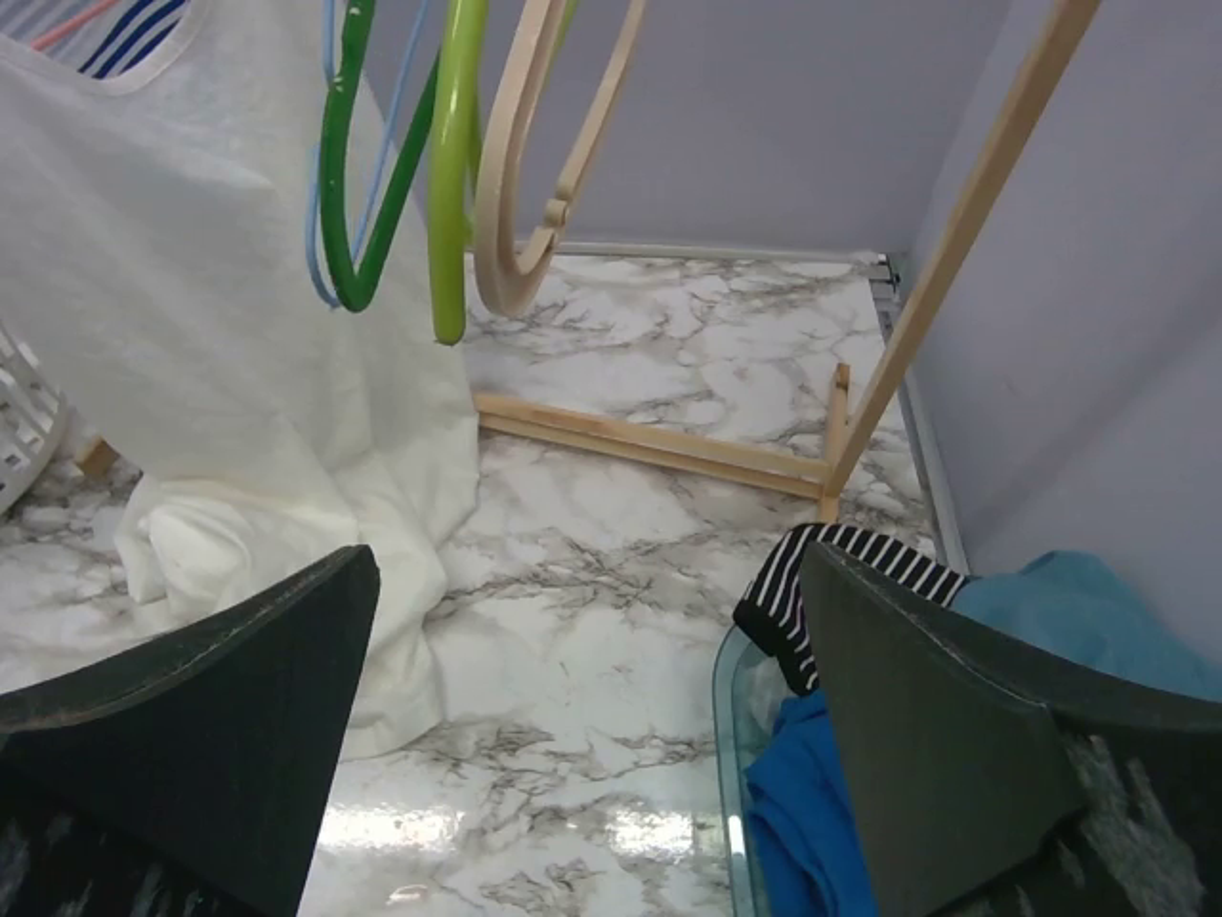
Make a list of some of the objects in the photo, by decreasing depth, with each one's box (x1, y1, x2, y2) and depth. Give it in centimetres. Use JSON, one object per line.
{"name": "white plastic laundry basket", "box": [0, 325, 69, 514], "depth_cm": 62.0}
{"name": "wooden clothes rack", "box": [475, 0, 1100, 522], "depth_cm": 59.3}
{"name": "clear plastic bin", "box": [712, 627, 790, 917], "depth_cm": 47.6}
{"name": "black white striped cloth", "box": [733, 523, 970, 695], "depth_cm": 45.8}
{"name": "blue cloth", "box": [747, 690, 876, 917], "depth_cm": 43.4}
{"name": "white garment", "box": [0, 0, 477, 757], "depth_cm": 42.0}
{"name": "blue cloth", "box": [951, 552, 1222, 701], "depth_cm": 39.9}
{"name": "beige clothes hanger", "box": [474, 0, 647, 315], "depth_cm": 21.9}
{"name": "green clothes hanger", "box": [428, 0, 489, 344], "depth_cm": 20.0}

